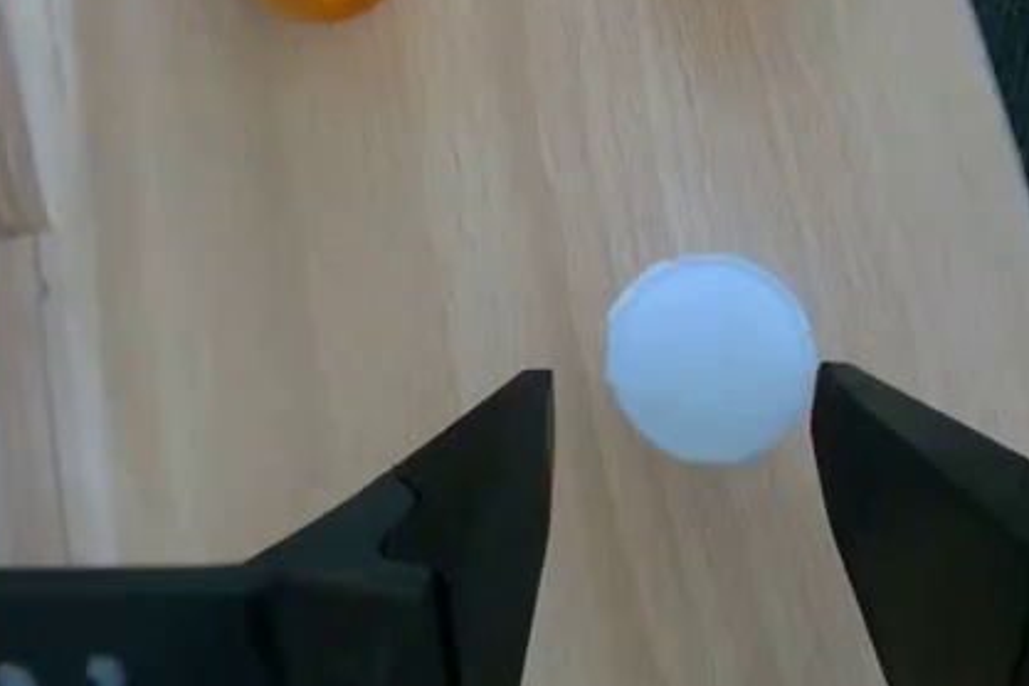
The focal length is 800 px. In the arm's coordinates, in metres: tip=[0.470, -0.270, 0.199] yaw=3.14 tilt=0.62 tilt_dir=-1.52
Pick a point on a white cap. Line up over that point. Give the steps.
White cap: at (711, 359)
Spot straight below the gripper: (689, 400)
Gap right in the picture ~ 0.002 m
Gap up in the picture ~ 0.004 m
Picture right, in the arm's axes = (cos(yaw), sin(yaw)) = (cos(3.14), sin(3.14)) = (-1.000, 0.002)
Picture up, in the arm's axes = (-sin(yaw), cos(yaw)) = (-0.002, -1.000)
Move = gap right * picture right + gap up * picture up = 0.002 * (-1.000, 0.002) + 0.004 * (-0.002, -1.000) = (-0.002, -0.004) m
New position = tip + move = (0.470, -0.270) + (-0.002, -0.004) = (0.468, -0.274) m
Length of the move = sqrt((-0.002)**2 + (-0.004)**2) = 0.004 m
Lined up before the move (within 0.02 m)? 0.004 < 0.02, so yes
